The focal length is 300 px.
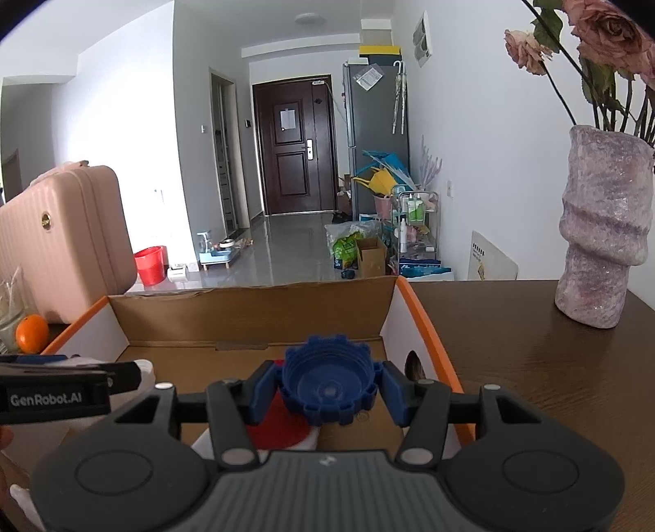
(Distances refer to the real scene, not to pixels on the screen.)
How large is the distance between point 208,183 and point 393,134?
6.309ft

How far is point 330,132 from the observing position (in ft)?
13.189

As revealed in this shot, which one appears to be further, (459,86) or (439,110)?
(439,110)

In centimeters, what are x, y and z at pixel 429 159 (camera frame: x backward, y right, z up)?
(-186.1, 69.0, 93.6)

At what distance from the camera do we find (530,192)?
74.8 centimetres

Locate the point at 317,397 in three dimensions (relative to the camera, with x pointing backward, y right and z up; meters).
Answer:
(-0.129, -0.005, -0.045)

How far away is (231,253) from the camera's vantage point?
2.790 meters

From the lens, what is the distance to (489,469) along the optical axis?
0.157 feet

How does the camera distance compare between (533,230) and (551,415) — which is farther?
(533,230)

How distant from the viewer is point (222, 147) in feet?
10.533

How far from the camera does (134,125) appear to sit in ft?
6.673

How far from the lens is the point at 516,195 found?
2.748 feet

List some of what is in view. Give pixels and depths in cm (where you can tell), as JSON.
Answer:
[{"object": "mauve vase", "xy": [602, 229]}, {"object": "blue ridged cap", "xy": [330, 385], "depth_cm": 13.5}]

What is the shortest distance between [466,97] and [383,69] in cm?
158.3

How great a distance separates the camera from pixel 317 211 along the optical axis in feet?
14.982

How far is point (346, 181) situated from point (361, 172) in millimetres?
1211

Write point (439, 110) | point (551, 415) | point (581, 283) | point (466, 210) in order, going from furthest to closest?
point (439, 110) > point (466, 210) > point (581, 283) > point (551, 415)

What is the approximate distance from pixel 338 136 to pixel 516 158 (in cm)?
379.1
